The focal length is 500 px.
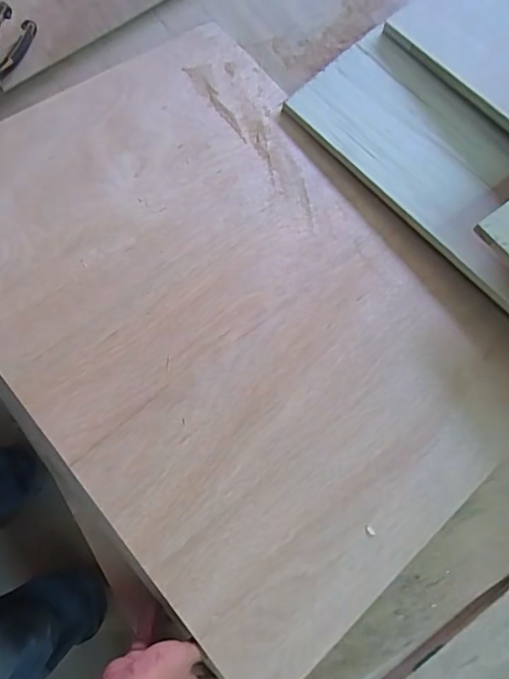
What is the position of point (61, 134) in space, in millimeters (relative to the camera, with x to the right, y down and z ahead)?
(-270, -285, 663)

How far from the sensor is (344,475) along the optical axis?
0.62 meters

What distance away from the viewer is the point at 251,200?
2.346ft

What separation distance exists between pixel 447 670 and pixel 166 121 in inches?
32.01

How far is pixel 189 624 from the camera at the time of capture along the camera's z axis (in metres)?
0.54

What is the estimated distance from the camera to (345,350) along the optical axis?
0.68 m

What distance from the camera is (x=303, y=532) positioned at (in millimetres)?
592

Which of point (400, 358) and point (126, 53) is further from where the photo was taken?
point (126, 53)

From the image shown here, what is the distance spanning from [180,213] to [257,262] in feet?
0.42

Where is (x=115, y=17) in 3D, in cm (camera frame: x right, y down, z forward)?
(-22.9, -52.5, 78.5)

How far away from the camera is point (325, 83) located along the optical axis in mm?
781

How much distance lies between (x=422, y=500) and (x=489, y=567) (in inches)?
5.39

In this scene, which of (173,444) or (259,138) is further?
(259,138)

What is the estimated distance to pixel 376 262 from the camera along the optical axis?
29.14 inches

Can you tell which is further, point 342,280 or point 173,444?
point 342,280

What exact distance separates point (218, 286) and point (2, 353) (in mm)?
283

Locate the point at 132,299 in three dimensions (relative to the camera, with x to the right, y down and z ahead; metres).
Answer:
(-0.159, -0.052, 0.623)

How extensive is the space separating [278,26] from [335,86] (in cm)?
16.4

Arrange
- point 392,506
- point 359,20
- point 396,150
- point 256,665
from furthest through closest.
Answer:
point 359,20
point 396,150
point 392,506
point 256,665

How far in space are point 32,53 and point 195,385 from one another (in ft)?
1.93

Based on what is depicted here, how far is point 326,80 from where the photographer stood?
0.78 metres

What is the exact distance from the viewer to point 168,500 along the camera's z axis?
22.28 inches

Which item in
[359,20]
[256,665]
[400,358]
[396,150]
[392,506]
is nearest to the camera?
[256,665]
